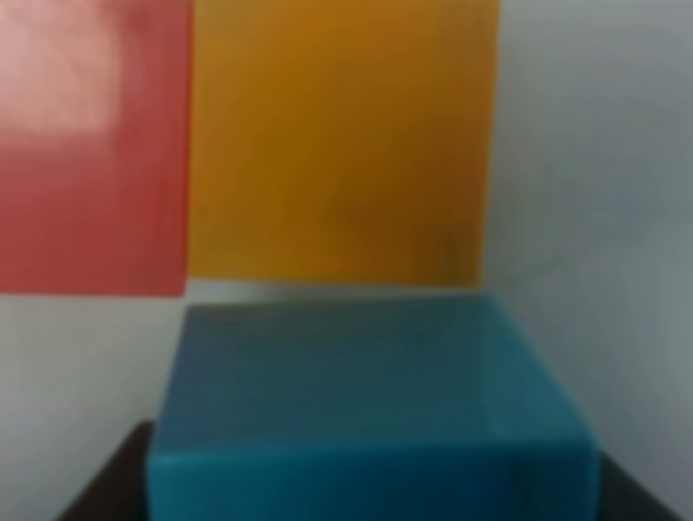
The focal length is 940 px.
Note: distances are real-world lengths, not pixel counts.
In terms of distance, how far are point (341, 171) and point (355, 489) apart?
0.05 m

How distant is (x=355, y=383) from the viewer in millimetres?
105

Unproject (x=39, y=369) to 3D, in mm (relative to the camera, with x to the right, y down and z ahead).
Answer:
(-53, 19, 163)

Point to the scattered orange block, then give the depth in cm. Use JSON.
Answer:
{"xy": [341, 129], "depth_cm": 12.3}

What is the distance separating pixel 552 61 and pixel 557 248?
1.28 inches

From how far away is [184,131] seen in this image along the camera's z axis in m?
0.12

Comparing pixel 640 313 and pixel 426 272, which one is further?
pixel 640 313

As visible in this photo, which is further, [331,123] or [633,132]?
[633,132]

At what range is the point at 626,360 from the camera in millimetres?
175

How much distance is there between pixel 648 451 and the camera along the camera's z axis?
0.18 metres

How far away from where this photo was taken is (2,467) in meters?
0.10

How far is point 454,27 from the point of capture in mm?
123

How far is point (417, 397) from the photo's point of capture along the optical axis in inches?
4.02

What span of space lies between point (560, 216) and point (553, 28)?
3.2 centimetres

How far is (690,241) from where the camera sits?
172mm

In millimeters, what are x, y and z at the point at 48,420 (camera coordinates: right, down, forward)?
(-52, 28, 164)

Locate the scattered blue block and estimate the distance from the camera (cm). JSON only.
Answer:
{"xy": [369, 448], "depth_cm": 9.0}
